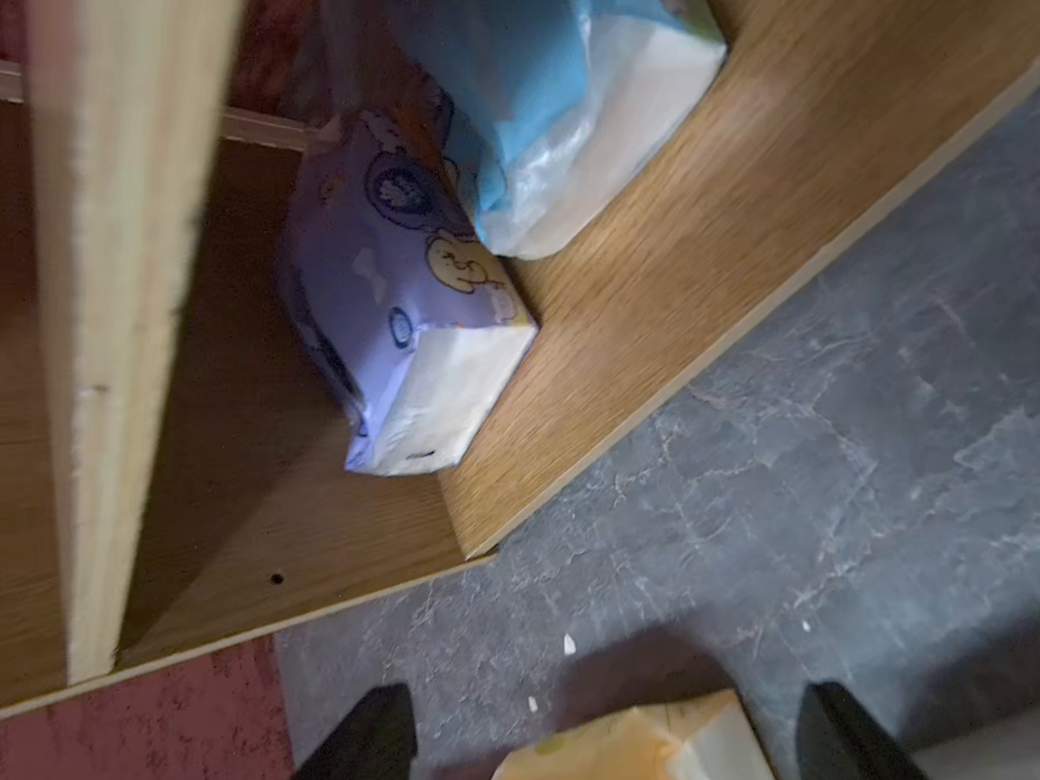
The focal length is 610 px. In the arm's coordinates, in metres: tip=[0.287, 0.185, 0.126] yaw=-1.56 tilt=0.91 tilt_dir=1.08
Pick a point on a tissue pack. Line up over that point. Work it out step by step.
Tissue pack: at (411, 317)
Where the gripper would land: (906, 550)
Offset right in the image ≈ -0.147 m
Offset up in the image ≈ 0.061 m
Image right, in the arm's axes = (cos(yaw), sin(yaw)) = (cos(-1.56), sin(-1.56)) = (0.011, -1.000)
Image up, in the arm's axes = (-sin(yaw), cos(yaw)) = (1.000, 0.011)
Move = offset right × image right + offset up × image up = -0.147 × (0.011, -1.000) + 0.061 × (1.000, 0.011) = (0.059, 0.148) m
Goal = tip + move = (0.287, 0.185) + (0.059, 0.148) = (0.346, 0.333) m
Length of the move = √(0.059² + 0.148²) = 0.159 m
Lined up already (within 0.02 m)? 0.159 ≥ 0.02, so no
